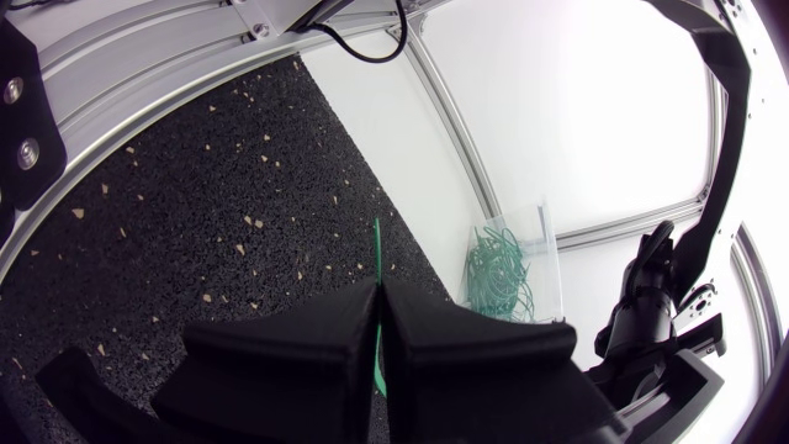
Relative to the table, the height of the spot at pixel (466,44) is 104 mm.
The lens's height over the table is 167 mm.
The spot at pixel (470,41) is 113 mm above the table.
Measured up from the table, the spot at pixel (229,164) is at 0 mm.
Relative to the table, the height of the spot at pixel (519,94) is 168 mm.
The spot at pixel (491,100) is 102 mm above the table.
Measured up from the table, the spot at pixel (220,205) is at 0 mm.
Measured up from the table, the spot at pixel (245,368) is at 124 mm.
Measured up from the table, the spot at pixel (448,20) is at 94 mm.
